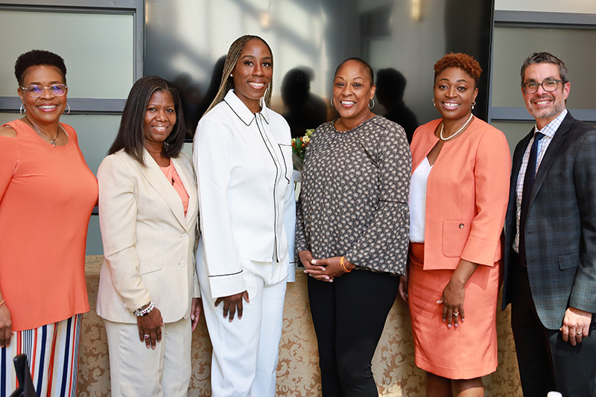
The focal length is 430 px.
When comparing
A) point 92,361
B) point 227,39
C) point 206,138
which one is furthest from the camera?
point 227,39

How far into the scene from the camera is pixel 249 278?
1.64 metres

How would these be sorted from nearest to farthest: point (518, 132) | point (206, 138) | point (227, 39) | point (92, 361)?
point (206, 138) < point (92, 361) < point (227, 39) < point (518, 132)

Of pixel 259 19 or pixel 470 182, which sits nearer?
pixel 470 182

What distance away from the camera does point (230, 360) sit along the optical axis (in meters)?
1.61

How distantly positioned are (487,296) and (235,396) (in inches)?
42.2

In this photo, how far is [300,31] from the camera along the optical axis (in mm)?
2791

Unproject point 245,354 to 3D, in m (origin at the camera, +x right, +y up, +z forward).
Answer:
(-0.20, -0.60, 1.63)

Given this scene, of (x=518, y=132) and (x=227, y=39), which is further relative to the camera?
(x=518, y=132)

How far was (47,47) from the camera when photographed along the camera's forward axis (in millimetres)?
2799

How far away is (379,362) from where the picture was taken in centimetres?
211

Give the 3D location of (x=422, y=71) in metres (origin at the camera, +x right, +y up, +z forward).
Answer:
(0.84, 0.86, 2.88)

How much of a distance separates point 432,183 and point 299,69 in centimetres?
143

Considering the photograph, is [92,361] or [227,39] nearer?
[92,361]

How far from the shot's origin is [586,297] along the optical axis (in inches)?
59.5

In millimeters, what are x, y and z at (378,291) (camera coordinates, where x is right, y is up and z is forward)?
(317, -369, 1683)

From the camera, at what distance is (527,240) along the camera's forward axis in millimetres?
1632

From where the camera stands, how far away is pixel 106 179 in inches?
58.2

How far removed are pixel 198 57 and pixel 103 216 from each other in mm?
1570

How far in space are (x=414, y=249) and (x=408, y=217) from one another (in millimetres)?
209

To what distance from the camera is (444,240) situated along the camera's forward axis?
1697 mm

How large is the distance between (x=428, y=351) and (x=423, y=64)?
1910 mm

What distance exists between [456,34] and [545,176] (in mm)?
1638
